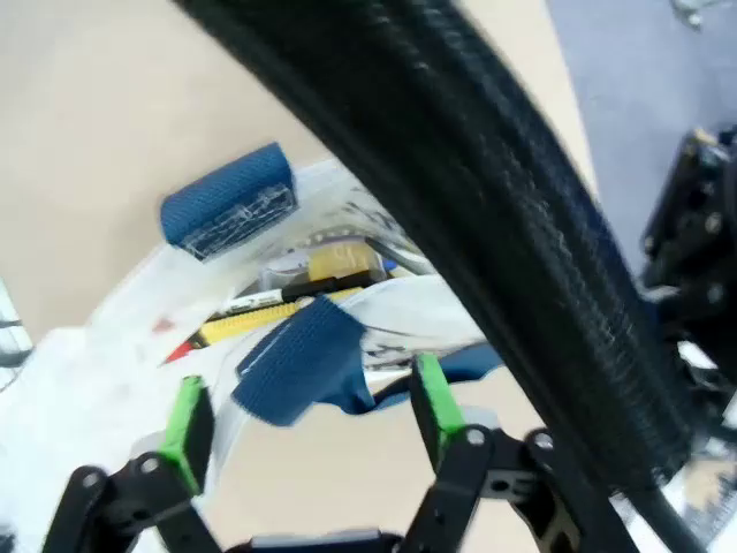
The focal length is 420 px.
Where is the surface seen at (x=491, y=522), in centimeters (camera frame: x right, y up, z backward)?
(16.8, -32.6, -49.1)

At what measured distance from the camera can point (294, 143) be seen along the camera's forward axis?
0.345m

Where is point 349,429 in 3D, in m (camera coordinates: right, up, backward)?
(-0.020, -0.148, -0.410)

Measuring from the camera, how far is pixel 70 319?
321 mm

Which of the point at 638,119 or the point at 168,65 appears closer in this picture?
the point at 168,65

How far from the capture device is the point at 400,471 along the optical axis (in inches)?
17.17

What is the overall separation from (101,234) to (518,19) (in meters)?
0.466

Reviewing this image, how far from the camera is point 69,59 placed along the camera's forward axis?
26.9cm

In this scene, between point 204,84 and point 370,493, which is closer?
point 204,84

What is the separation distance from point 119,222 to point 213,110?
0.128 m

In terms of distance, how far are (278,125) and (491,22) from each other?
0.806 feet

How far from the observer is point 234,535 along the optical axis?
408 millimetres

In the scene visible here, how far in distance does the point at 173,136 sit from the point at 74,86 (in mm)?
117

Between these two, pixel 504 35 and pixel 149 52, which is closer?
pixel 149 52

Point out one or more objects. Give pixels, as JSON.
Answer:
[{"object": "navy strap handle", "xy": [302, 358]}]

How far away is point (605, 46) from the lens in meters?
1.328

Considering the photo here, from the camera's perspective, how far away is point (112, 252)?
1.040 feet

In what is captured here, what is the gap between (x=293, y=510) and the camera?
41.6cm
